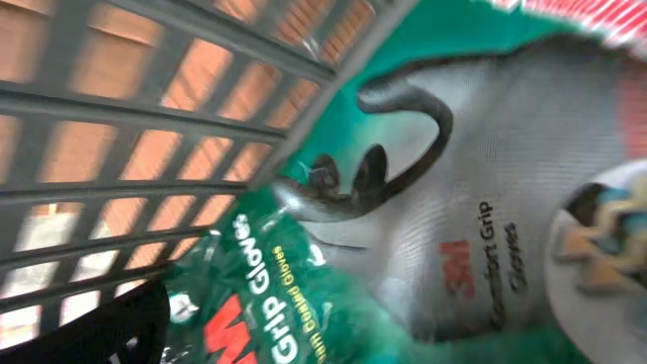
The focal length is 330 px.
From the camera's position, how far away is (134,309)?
79 millimetres
